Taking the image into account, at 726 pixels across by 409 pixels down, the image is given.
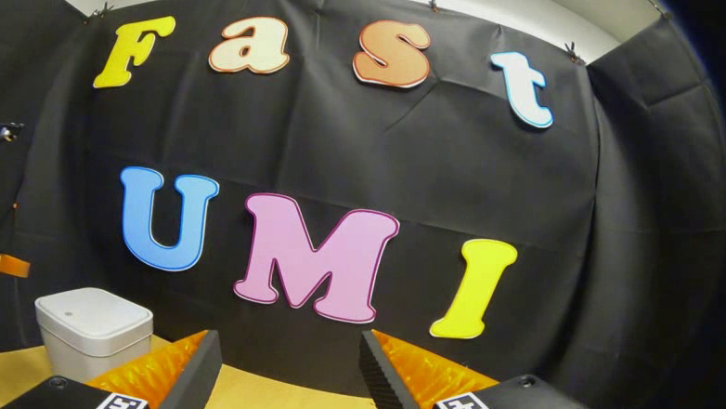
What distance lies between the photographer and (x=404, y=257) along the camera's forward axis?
0.657 metres

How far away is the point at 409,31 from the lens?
2.312 ft

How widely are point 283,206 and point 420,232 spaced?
31.8 centimetres

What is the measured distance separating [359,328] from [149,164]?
748mm

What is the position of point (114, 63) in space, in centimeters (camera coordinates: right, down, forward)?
(-83.0, -58.9, 64.2)

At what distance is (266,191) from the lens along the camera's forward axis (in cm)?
65.9

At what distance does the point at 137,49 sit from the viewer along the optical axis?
649 mm

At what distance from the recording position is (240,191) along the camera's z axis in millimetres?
658

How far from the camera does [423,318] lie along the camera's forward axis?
0.663m

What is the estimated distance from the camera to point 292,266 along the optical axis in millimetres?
652

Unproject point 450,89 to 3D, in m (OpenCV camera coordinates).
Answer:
(0.240, -0.325, 0.684)

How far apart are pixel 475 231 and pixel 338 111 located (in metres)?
0.457

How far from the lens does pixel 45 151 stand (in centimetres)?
54.1

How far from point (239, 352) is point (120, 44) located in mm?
1288

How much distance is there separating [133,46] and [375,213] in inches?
40.77

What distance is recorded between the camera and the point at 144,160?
2.115 ft

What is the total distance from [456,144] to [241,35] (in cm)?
69.9

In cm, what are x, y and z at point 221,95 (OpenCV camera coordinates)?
(-36.3, -33.9, 67.1)
